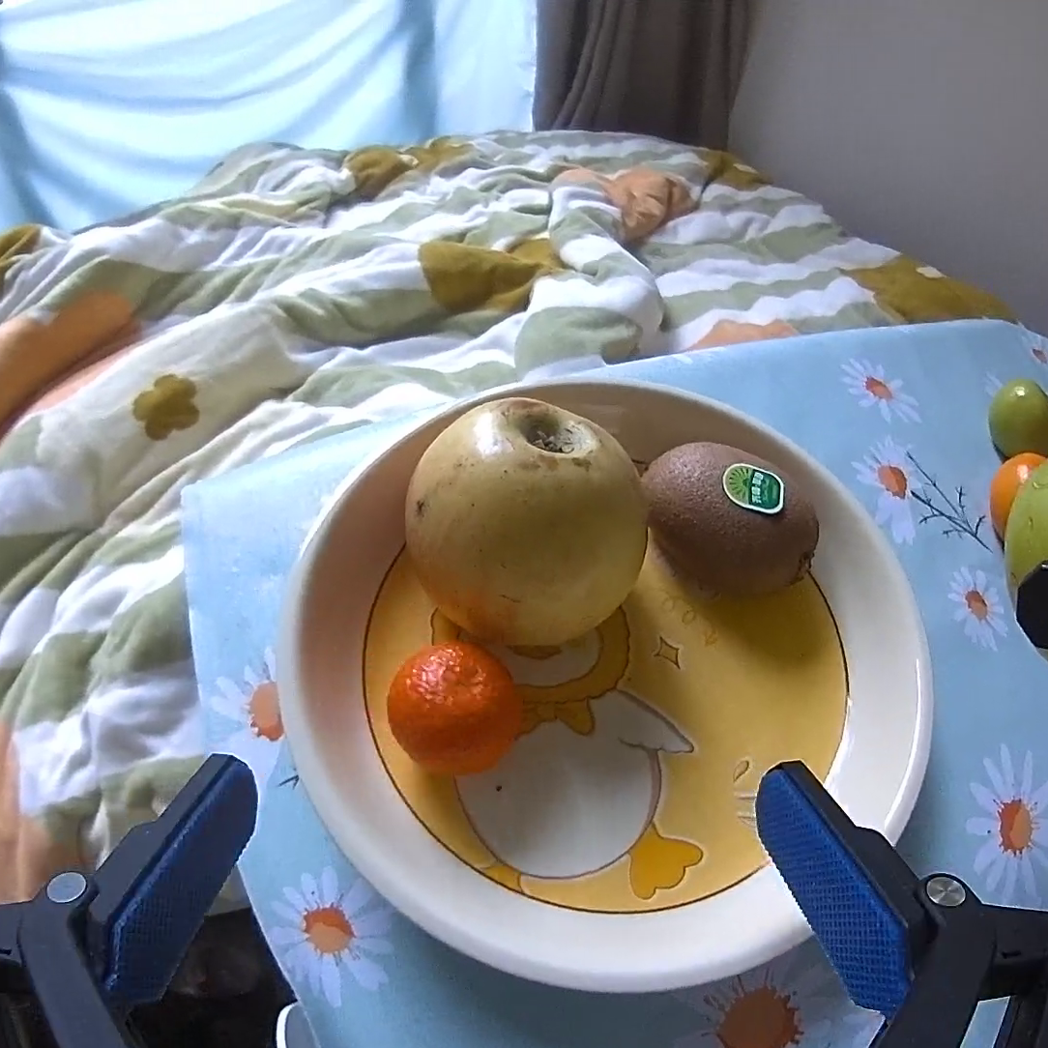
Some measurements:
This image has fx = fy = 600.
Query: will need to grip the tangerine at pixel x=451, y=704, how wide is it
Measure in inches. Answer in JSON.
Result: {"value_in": 1.4}
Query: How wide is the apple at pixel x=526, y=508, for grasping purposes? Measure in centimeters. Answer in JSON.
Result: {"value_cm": 6.6}
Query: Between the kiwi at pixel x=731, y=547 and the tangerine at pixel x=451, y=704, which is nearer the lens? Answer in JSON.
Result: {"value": "tangerine"}
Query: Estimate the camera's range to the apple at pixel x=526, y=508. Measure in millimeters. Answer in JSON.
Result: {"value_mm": 145}
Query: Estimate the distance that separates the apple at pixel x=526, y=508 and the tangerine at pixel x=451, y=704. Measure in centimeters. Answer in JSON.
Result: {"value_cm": 5.2}
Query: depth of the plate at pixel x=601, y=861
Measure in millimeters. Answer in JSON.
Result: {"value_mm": 154}
